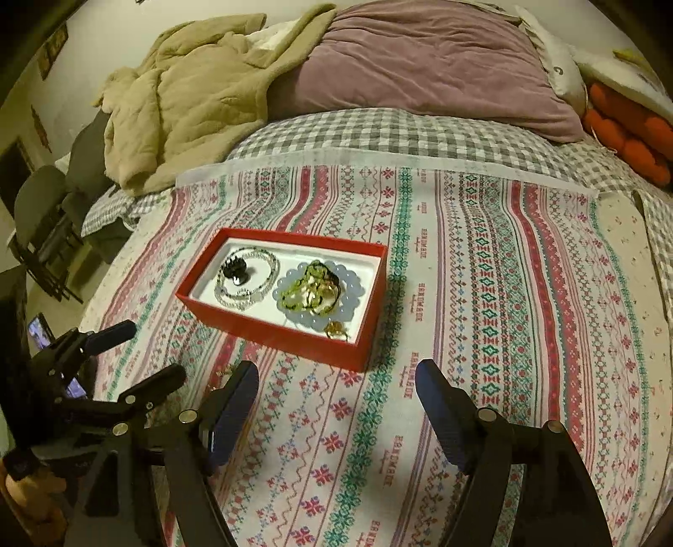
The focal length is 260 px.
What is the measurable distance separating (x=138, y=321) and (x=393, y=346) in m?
0.324

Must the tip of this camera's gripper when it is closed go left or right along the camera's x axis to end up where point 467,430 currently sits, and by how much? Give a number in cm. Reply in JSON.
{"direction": "right", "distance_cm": 3.6}

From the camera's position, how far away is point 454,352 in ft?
0.642

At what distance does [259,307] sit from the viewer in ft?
0.710

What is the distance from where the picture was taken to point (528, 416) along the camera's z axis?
0.150 meters

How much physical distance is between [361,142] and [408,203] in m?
0.137

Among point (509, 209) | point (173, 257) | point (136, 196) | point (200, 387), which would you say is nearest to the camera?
point (200, 387)

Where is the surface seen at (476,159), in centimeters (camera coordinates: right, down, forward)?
(21.1, -20.8, 31.4)

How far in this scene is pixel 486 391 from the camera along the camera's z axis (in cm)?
17.1

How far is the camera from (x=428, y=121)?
38.2 cm

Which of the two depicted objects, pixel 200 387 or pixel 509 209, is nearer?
pixel 200 387

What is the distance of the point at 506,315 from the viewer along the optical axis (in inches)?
8.04

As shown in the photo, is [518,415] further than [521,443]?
Yes

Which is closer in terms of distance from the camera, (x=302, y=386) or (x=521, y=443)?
(x=521, y=443)

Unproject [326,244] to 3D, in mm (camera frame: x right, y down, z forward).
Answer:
(-10, -46, 228)

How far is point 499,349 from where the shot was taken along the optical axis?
190mm

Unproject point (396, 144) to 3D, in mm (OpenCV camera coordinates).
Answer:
(92, -236, 346)

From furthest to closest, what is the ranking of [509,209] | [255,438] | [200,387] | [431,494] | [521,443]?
[509,209] → [200,387] → [255,438] → [431,494] → [521,443]

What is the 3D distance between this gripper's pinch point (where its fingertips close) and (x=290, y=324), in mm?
82

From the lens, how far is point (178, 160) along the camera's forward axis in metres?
0.466

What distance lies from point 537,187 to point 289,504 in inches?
18.06

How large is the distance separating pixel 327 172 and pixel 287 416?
0.322 metres

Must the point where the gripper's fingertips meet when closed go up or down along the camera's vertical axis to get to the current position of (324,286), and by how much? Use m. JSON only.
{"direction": "up", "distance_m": 0.044}

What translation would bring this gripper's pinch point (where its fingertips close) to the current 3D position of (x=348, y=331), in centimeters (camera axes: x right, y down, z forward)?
(0.7, -1.0, 6.0)

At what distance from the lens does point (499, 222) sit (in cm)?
26.0

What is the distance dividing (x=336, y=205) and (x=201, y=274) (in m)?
0.198

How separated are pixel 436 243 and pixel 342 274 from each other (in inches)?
4.62
